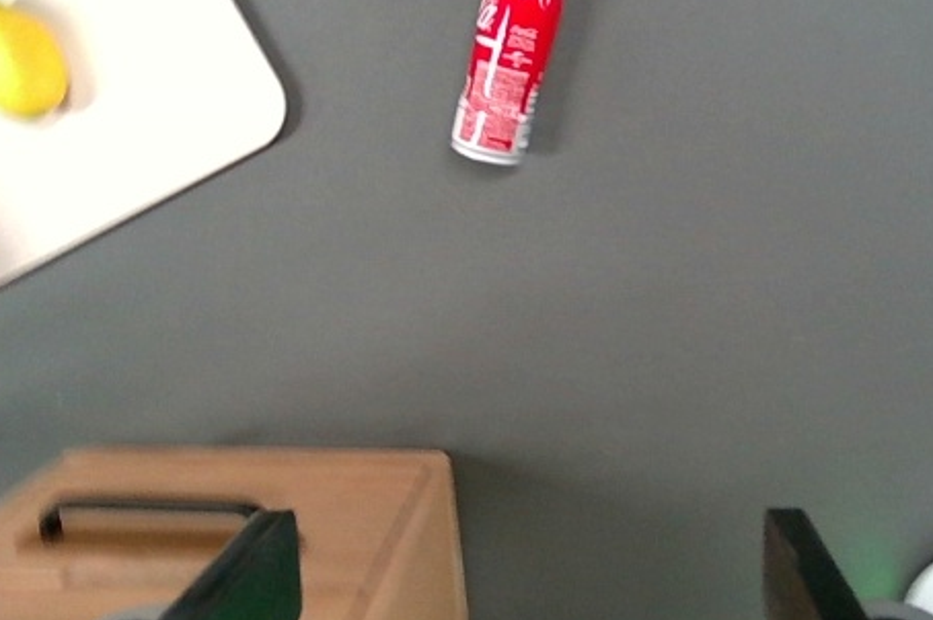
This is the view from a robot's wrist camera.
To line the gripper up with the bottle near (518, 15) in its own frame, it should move 2.6 centimeters to the left and 15.9 centimeters up.
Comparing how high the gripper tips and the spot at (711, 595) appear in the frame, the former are higher.
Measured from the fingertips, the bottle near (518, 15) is 40.4 centimeters away.
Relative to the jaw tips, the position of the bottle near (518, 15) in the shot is higher.
